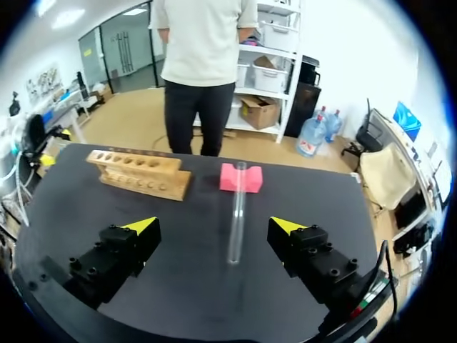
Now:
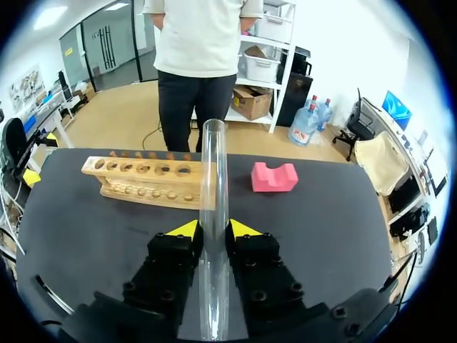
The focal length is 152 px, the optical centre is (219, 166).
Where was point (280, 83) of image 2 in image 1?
[287, 93]
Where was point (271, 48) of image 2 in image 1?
[280, 59]
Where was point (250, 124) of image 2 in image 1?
[258, 134]
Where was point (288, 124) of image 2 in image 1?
[296, 135]
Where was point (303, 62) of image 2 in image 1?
[312, 72]
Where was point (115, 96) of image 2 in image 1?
[131, 98]
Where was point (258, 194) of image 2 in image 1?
[225, 193]
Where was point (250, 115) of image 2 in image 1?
[257, 124]
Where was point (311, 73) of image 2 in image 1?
[320, 84]
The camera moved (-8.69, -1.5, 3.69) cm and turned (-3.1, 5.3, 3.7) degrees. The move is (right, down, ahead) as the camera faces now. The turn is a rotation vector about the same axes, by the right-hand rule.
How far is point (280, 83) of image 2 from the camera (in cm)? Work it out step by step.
In image 1: (287, 93)
Lens distortion: too large to triangulate
Estimated depth: about 117.7 cm
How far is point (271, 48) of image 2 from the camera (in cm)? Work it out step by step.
In image 1: (280, 59)
Lens distortion: too large to triangulate
Estimated depth: about 122.4 cm
